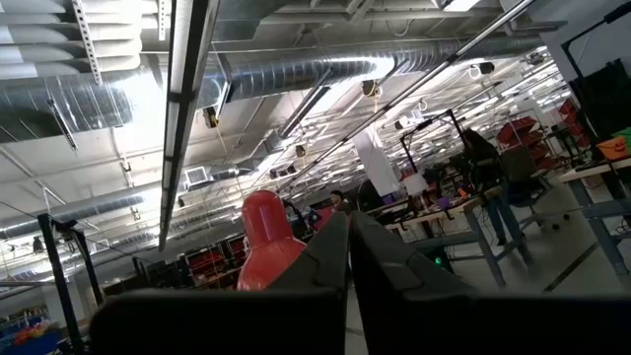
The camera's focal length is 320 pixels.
Which is the closer of the two, the surface at (149, 274) or the surface at (462, 219)?
the surface at (462, 219)
Need depth of the surface at (524, 67) from the camera.
4.42 m
Camera-wise, the surface at (74, 121) or the surface at (24, 248), which is closer?
the surface at (74, 121)
Is the surface at (513, 130) further back in the scene than the surface at (415, 177)? Answer yes or no.
yes
what is distance between the surface at (462, 219) and the surface at (74, 121)
3.46 m
Please compute the straight-line distance between the surface at (513, 130) and the surface at (415, 177).
1.82 m
